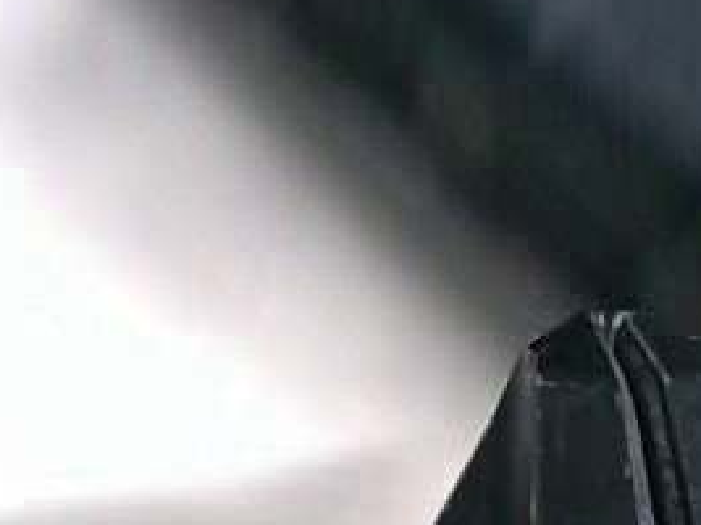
From where this photo was taken, how far away is pixel (x=145, y=150)? Answer: Approximately 17.8 cm
Where along the depth axis is pixel (x=426, y=203), counting from the camera? Answer: Approximately 16.8 cm
Find the real distance, not the image one, between pixel (x=308, y=326) and pixel (x=177, y=103). Answer: Approximately 4.8 cm
Camera-to-pixel (x=484, y=11) range? Answer: Approximately 12.9 cm
